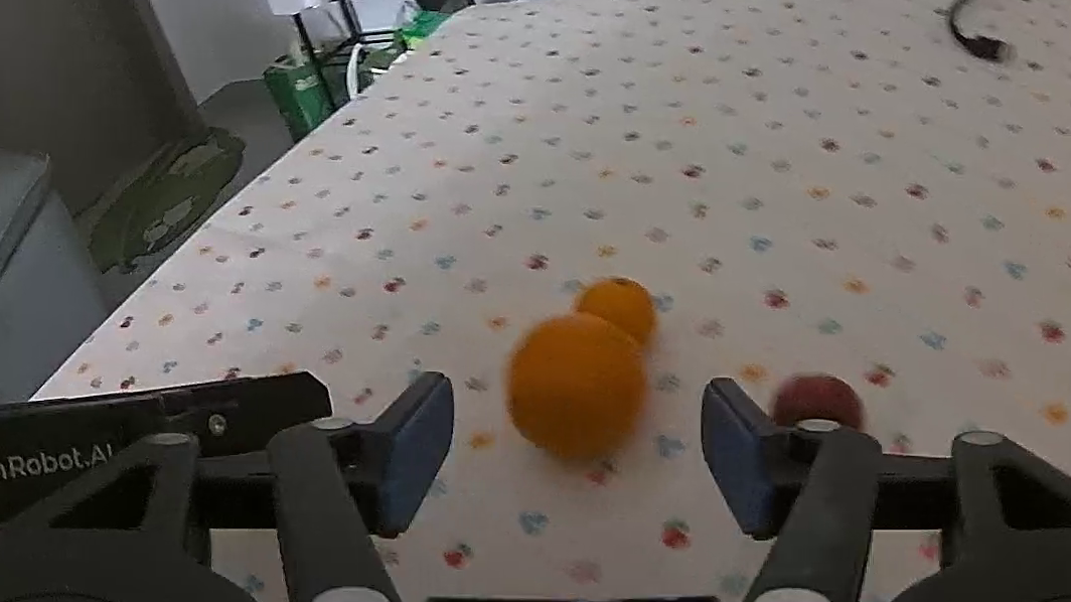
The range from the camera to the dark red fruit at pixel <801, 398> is 0.176 m.
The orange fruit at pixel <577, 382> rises 0.038 m from the table.
